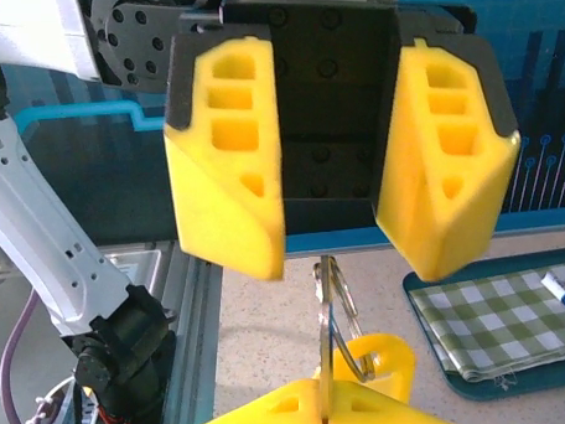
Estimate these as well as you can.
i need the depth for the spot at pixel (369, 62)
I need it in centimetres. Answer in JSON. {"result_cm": 15.2}
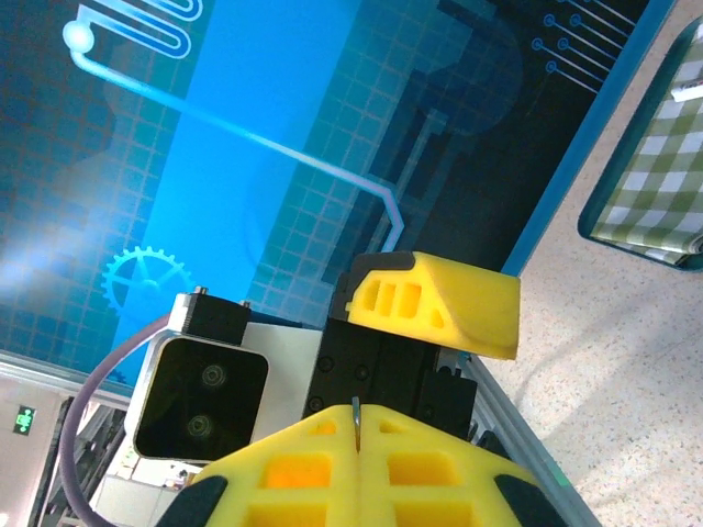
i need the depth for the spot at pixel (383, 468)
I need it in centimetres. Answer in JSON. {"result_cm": 6.6}
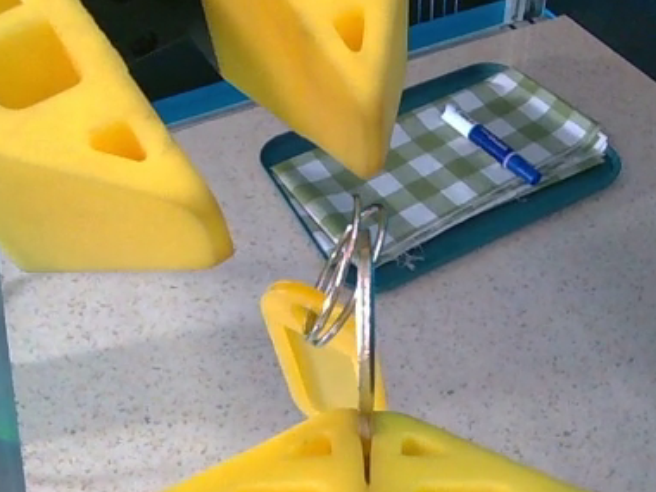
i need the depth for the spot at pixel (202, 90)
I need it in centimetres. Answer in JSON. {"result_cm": 78.7}
